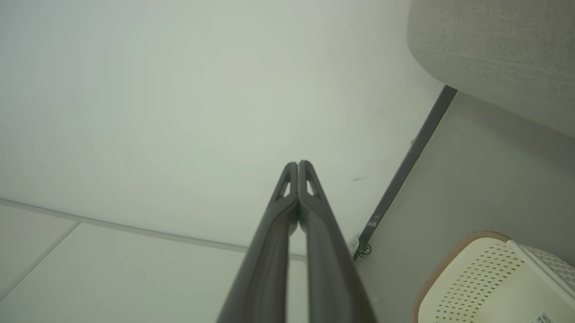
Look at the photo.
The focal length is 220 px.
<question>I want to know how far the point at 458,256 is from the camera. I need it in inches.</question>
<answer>Depth: 16.6 in.</answer>
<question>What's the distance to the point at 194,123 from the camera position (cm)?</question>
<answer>I'd estimate 72.9 cm.</answer>
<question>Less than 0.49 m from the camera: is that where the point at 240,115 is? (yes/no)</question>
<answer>no</answer>
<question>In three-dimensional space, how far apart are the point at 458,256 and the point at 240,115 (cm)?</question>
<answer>Around 67.1 cm.</answer>
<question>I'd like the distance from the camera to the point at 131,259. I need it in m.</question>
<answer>0.884 m, roughly.</answer>
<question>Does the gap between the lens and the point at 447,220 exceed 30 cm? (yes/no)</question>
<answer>yes</answer>
